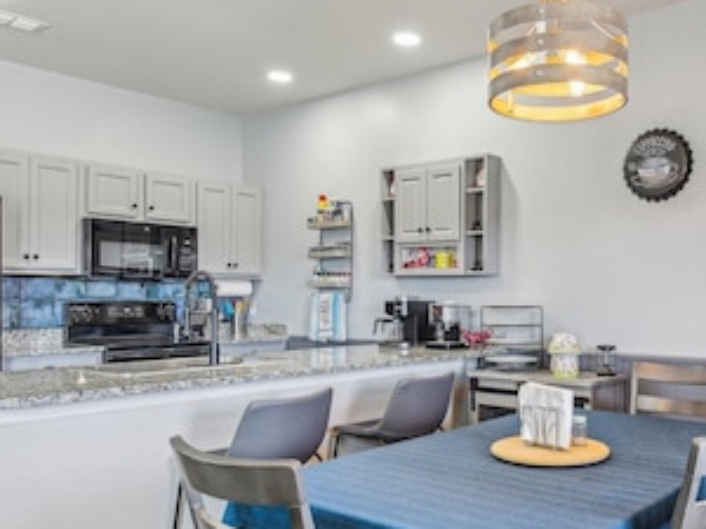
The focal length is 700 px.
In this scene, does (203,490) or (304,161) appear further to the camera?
(304,161)

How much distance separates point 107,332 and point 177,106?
206cm

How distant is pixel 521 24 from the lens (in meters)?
2.14

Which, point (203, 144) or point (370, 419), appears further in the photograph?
point (203, 144)

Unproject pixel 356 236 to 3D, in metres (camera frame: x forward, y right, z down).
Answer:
(5.79, 0.07, -0.23)

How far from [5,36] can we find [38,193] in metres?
1.02

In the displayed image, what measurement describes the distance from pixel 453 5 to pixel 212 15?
4.70 ft

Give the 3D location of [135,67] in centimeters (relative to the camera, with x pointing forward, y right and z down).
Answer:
(550, -149, -141)

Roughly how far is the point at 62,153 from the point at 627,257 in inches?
166

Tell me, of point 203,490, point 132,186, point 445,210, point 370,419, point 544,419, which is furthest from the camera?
point 132,186

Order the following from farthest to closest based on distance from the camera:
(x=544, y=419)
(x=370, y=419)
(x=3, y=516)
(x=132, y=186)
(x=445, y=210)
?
(x=132, y=186), (x=445, y=210), (x=370, y=419), (x=3, y=516), (x=544, y=419)

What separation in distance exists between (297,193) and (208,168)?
2.92 ft

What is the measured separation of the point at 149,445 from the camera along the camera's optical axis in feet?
9.91

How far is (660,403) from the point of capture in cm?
291

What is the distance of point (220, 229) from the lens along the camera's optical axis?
6.33m

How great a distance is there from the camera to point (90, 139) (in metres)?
5.92

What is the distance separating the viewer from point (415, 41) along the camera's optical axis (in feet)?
15.1

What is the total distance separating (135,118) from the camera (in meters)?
6.16

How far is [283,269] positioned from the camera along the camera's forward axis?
21.1 feet

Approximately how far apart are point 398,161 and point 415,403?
2704 millimetres

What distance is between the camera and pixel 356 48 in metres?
4.81

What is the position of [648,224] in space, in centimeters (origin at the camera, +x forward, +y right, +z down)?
(383, 172, -24)

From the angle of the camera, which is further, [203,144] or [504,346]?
[203,144]
